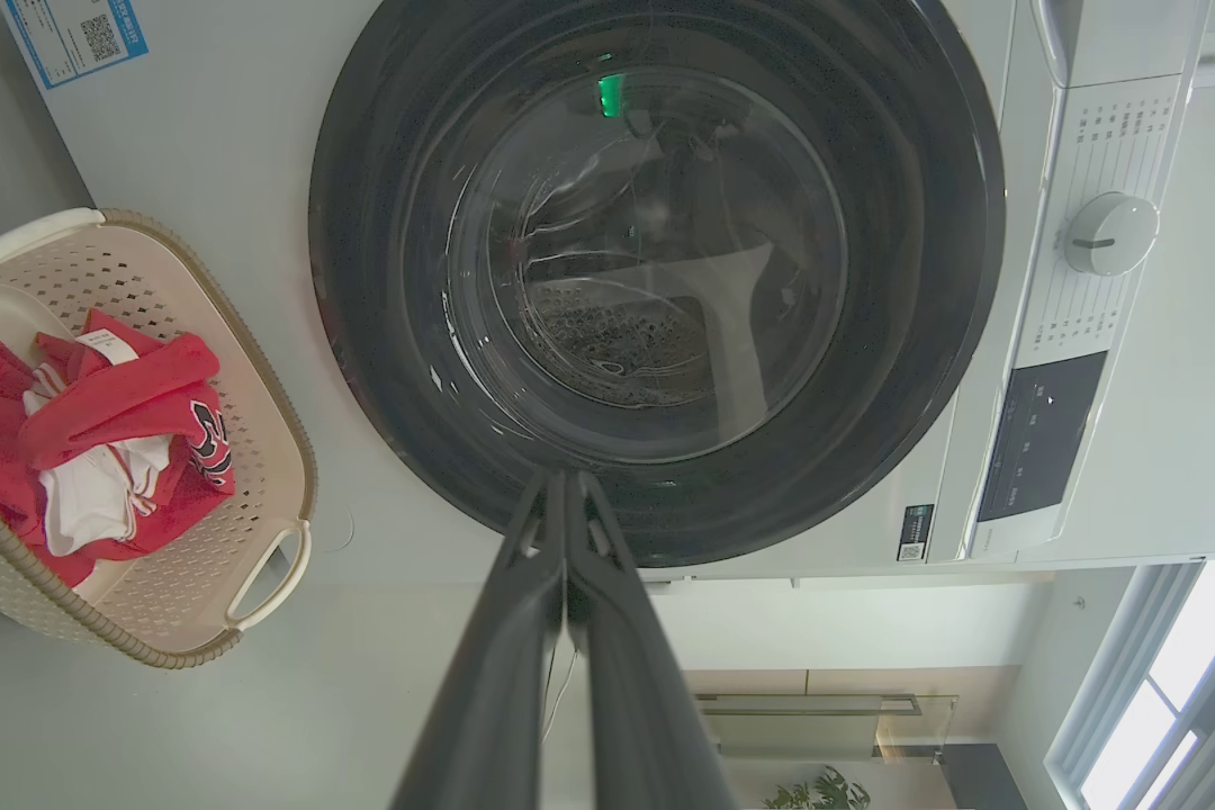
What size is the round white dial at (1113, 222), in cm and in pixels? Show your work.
Physical span ≈ 6.0 cm
Edge pixels: (1098, 275), (1122, 193)
Apparent span = sqrt((1122 - 1098)^2 + (275 - 193)^2) = 85 px
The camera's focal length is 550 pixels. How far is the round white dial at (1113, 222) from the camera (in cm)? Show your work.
Depth = focal length * physical span / apparent span = 550 * 6.0 / 85 = 38.8 cm
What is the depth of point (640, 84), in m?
0.368
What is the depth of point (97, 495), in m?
0.327
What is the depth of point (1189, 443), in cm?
49.2
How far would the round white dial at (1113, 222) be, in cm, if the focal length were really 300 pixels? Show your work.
Depth = focal length * physical span / apparent span = 300 * 6.0 / 85 = 21.2 cm
